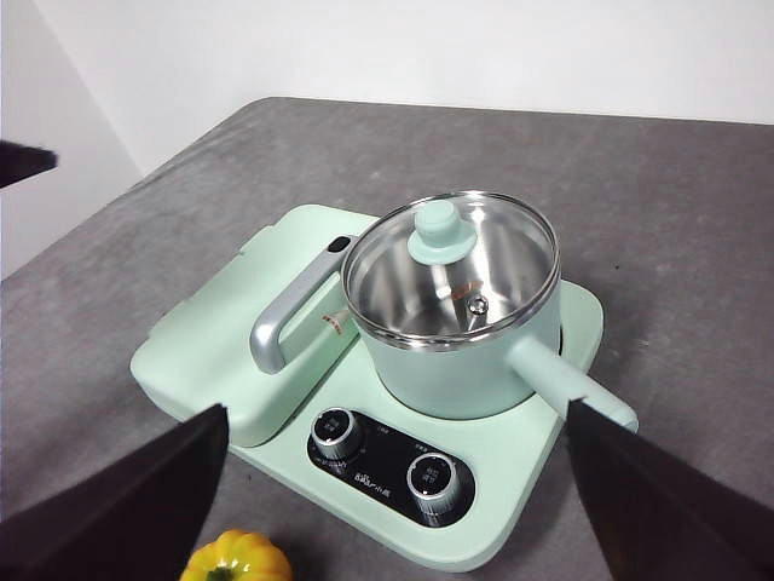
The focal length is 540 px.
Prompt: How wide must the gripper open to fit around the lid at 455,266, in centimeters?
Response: about 10.0cm

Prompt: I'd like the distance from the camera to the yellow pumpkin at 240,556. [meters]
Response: about 0.366m

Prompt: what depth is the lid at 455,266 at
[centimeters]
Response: about 37.8cm

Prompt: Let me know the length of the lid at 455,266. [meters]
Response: about 0.151m

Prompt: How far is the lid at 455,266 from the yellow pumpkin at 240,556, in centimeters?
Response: about 24.3cm

